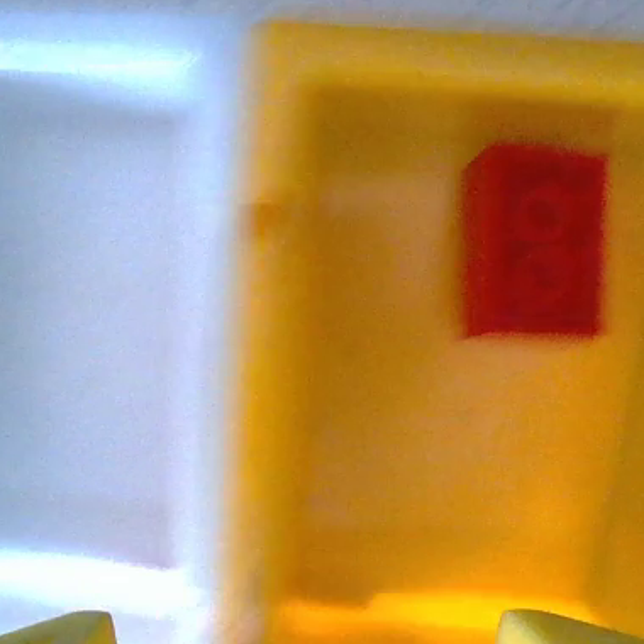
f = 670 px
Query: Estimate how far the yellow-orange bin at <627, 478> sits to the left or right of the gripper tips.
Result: right by 0.103 m
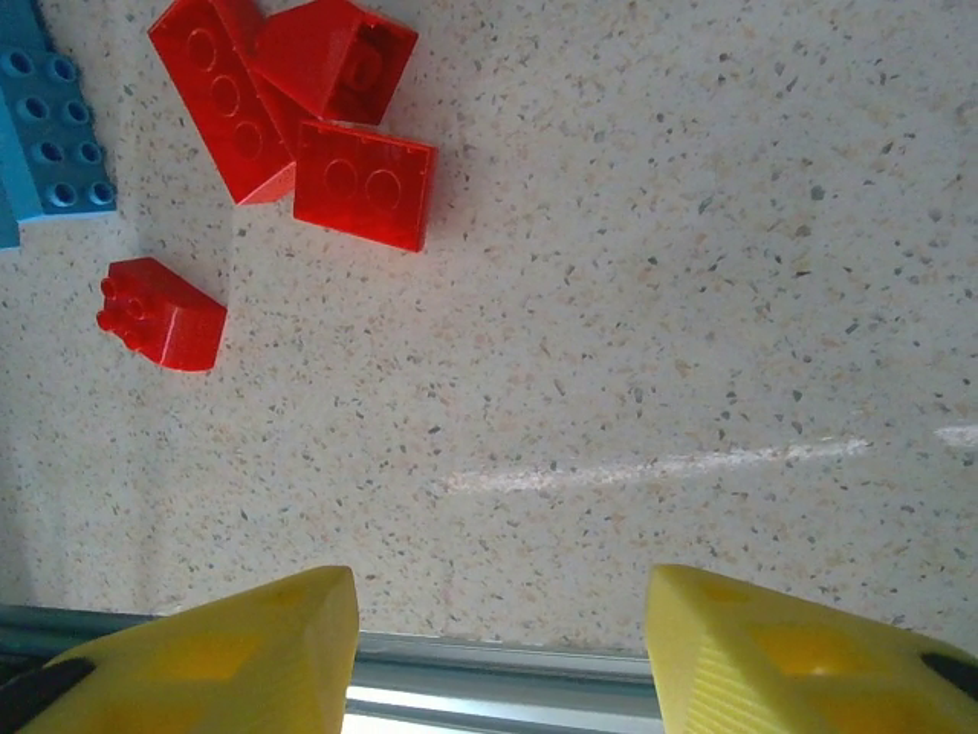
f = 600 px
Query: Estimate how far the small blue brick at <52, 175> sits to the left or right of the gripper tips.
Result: left by 0.178 m
